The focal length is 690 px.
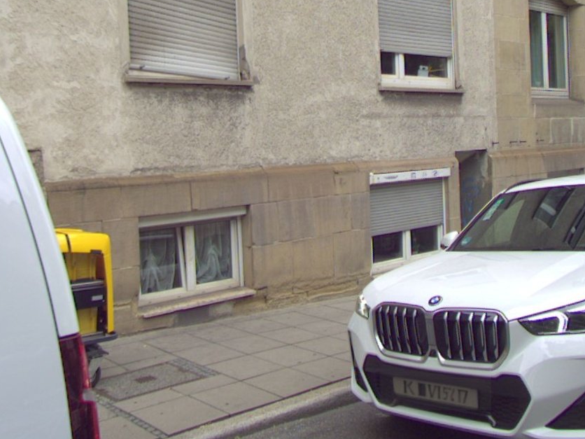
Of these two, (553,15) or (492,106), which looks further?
(553,15)

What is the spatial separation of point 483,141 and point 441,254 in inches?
255

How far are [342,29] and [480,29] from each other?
318 centimetres

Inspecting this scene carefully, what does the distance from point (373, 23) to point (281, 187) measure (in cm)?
270

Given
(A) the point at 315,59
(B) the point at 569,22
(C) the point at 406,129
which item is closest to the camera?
(A) the point at 315,59

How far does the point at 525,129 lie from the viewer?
12.0 meters

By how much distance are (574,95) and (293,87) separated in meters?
7.53

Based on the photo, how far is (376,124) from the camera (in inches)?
366

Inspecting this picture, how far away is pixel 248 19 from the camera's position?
7.73m

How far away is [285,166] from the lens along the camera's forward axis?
321 inches

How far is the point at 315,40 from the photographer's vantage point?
334 inches

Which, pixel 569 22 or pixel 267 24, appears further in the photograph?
pixel 569 22

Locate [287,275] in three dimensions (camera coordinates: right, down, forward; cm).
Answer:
(-5, 62, 821)

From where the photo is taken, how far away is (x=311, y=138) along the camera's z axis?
8.48 m

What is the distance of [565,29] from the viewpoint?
13463 millimetres

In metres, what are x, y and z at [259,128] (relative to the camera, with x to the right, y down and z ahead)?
(-0.38, -1.01, 7.92)

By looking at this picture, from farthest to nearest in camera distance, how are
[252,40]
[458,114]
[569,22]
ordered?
[569,22], [458,114], [252,40]

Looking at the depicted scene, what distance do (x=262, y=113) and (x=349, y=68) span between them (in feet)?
5.22

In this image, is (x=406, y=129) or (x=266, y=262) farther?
(x=406, y=129)

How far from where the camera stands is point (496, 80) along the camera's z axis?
11.3 meters

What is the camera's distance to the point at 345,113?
8.91 meters

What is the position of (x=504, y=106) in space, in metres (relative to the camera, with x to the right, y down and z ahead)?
(3.46, -1.78, 11.49)

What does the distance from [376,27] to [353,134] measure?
58.1 inches
